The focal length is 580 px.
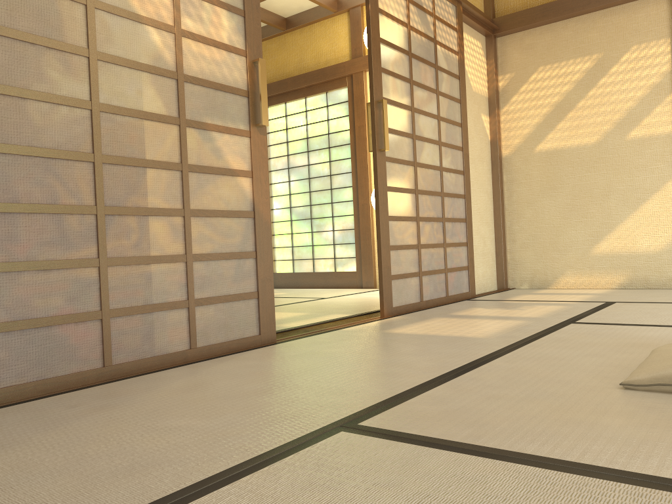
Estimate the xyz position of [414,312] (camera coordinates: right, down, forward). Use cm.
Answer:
(48, 37, 359)

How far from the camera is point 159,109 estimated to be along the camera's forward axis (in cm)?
223

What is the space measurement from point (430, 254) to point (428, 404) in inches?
99.0

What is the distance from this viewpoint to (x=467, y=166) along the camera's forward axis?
14.6 ft

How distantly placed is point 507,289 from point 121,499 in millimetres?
4516

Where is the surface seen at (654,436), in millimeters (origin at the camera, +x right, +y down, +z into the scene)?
(646, 374, 1180)

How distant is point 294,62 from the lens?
654cm

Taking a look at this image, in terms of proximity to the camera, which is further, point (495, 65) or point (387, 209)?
point (495, 65)

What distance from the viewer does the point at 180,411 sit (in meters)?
1.55

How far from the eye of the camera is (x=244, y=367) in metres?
2.10

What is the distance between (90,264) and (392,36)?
248 cm

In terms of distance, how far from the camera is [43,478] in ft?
3.66

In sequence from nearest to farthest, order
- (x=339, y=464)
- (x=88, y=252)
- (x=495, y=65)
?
(x=339, y=464), (x=88, y=252), (x=495, y=65)

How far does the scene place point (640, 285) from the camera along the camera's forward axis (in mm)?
4537

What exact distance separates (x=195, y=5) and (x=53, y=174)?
973 millimetres

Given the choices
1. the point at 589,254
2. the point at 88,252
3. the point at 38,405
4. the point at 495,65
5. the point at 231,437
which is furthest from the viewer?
the point at 495,65

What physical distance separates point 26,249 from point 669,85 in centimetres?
449

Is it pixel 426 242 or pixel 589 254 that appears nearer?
pixel 426 242

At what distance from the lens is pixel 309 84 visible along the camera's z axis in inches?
249

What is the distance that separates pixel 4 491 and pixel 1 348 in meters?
0.81

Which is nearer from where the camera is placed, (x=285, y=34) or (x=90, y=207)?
(x=90, y=207)

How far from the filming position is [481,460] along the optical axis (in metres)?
1.10

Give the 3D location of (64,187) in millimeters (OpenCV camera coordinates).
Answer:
(-896, -213, 1922)
